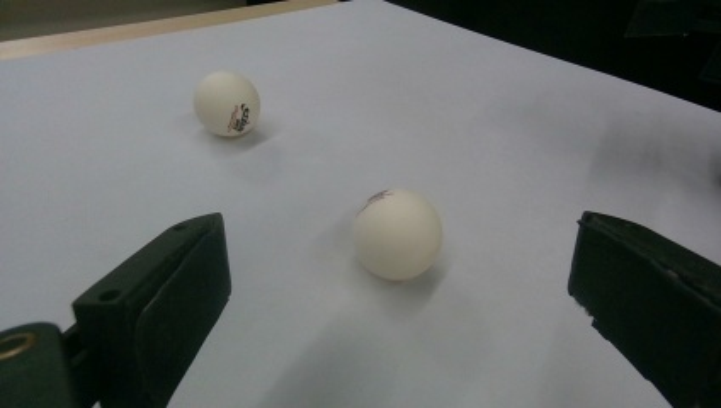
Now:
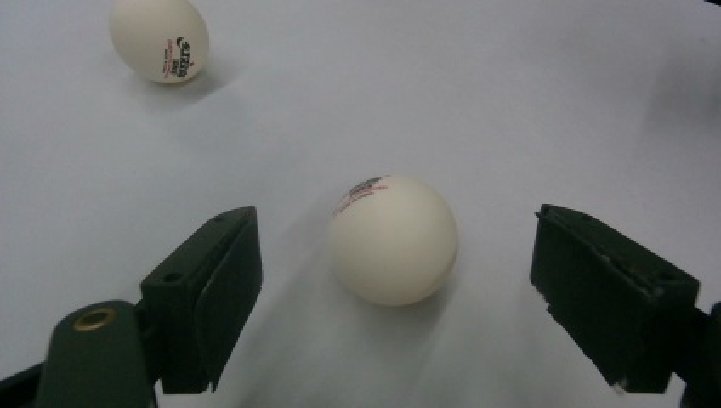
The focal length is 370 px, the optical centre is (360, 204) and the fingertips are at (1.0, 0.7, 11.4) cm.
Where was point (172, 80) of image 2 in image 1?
[232, 134]
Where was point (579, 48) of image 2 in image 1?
[539, 117]
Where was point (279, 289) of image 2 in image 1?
[309, 281]
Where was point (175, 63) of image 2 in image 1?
[238, 121]
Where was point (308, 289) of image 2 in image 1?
[334, 276]
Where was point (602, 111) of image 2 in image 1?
[557, 161]
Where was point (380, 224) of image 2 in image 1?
[388, 217]
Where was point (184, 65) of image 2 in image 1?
[243, 123]
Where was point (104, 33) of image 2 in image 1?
[188, 99]
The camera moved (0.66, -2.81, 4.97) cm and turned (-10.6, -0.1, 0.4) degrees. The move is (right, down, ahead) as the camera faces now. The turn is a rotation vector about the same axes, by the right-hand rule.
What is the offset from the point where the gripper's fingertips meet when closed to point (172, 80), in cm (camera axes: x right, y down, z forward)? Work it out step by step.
Match in image 1: (232, 134)
Lens distortion: small
With the camera's turn undone = (232, 134) rotated by (10.6, 0.1, -0.4) degrees = (225, 61)
Parallax in x = 225 - 172 = 53 px
Pixels from centre = 225 - 360 = -135 px
Depth = (focal length * move right - pixels from centre * move ahead) / parallax = (370 * 0.66 - (-135) * 4.97) / 53 = (244.2 - (-670.95)) / 53 = 915.15 / 53 = 17.3 cm
Right of the camera = (x - centre x) * depth / focal length = (172 - 360) * 17.3 / 370 = -8.8 cm
Down from the camera = (y - centre y) * depth / focal length = (80 - 204) * 17.3 / 370 = -5.8 cm
Offset = (right, down, depth) - fingertips = (-8.8, -5.8, 17.3) - (1.0, 0.7, 11.4) = (-9.8, -6.5, 5.9) cm
Between the fingers? no
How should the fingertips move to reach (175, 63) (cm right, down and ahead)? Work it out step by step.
Match in image 1: (238, 121)
Lens distortion: small
With the camera's turn undone = (238, 121) rotated by (10.6, 0.1, -0.4) degrees = (230, 46)
Parallax in x = 230 - 175 = 55 px
Pixels from centre = 230 - 360 = -130 px
Depth = (focal length * move right - pixels from centre * move ahead) / parallax = (370 * 0.66 - (-130) * 4.97) / 55 = (244.2 - (-646.1)) / 55 = 890.3 / 55 = 16.2 cm
Right of the camera = (x - centre x) * depth / focal length = (175 - 360) * 16.2 / 370 = -8.1 cm
Down from the camera = (y - centre y) * depth / focal length = (63 - 204) * 16.2 / 370 = -6.2 cm
Offset = (right, down, depth) - fingertips = (-8.1, -6.2, 16.2) - (1.0, 0.7, 11.4) = (-9.1, -6.9, 4.8) cm
Between the fingers? no
